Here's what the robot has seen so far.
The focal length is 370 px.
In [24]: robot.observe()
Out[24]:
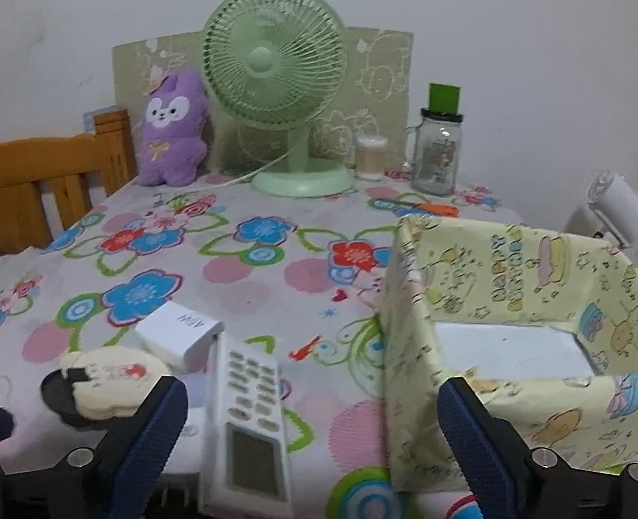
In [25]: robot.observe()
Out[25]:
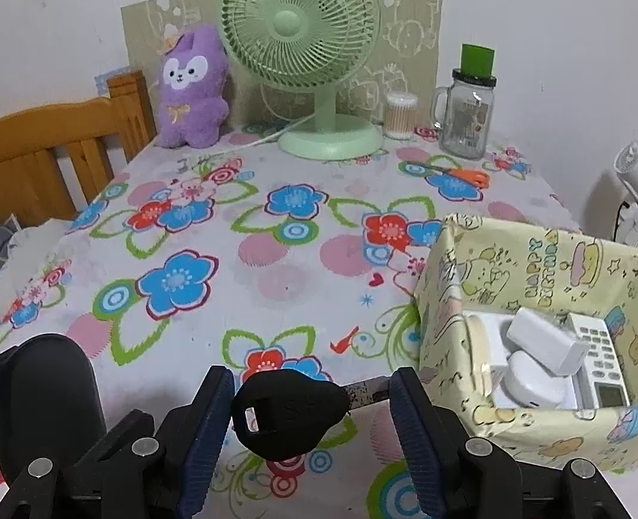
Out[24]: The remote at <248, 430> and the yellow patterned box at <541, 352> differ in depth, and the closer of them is the remote.
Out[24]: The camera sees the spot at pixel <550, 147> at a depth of 66.6 centimeters.
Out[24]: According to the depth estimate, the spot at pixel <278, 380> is 22.7 centimeters from the camera.
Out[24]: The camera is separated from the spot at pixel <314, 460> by 19.0 centimeters.
